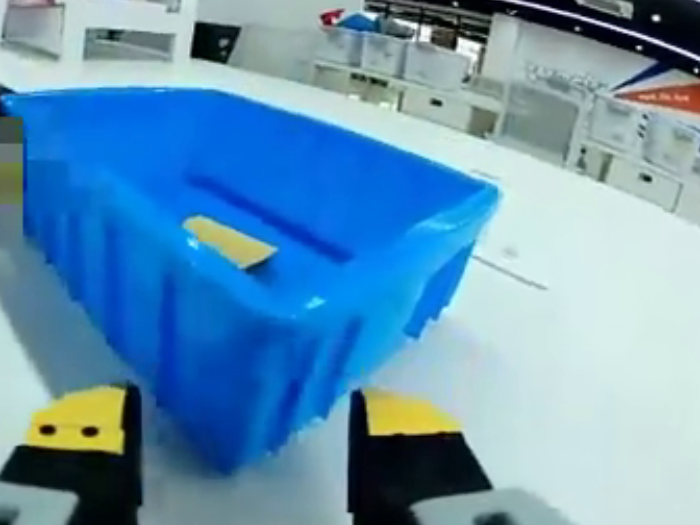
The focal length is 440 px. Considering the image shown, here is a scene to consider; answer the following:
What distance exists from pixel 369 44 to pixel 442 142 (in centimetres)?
194.3

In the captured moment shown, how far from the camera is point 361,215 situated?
259mm

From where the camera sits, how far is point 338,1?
2.856m

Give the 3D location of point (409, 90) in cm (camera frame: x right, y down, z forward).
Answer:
(35.3, -92.0, 227.1)

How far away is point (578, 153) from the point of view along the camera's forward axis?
1.868 meters

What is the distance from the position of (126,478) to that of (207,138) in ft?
0.936

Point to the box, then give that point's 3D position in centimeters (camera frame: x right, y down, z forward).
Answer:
(232, 284), at (-2.6, 0.5, 9.4)

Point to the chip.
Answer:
[232, 242]

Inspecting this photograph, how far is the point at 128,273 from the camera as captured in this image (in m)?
0.122

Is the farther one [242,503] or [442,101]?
[442,101]

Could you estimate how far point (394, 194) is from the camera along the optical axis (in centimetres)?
24.5

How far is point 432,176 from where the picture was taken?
231 millimetres

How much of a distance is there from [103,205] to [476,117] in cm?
231.0

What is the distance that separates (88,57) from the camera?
0.873 meters

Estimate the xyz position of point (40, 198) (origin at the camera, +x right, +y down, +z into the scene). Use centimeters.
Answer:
(-14.0, -2.4, 16.3)

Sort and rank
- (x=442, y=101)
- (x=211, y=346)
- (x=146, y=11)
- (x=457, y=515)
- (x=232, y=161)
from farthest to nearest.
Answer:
(x=442, y=101)
(x=146, y=11)
(x=232, y=161)
(x=211, y=346)
(x=457, y=515)

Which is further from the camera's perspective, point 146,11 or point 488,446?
point 146,11

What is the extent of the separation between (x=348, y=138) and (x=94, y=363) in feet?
0.605

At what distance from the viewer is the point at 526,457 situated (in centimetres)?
15.7
